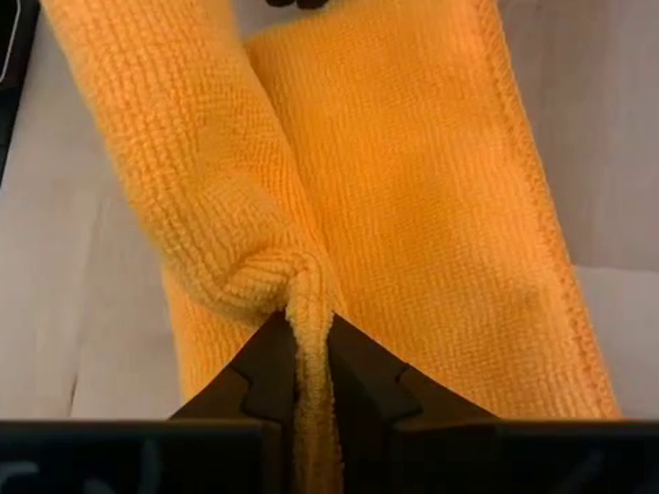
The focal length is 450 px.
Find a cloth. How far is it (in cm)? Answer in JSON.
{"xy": [323, 151], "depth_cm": 13.7}
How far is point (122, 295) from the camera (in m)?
0.16
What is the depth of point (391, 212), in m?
0.13
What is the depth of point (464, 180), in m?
0.12
